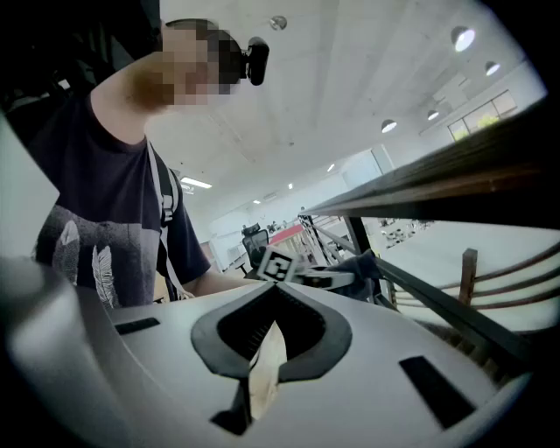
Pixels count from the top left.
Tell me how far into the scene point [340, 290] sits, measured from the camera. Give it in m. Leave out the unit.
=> 0.24
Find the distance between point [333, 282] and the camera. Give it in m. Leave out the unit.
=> 0.25
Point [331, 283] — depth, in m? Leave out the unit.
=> 0.25
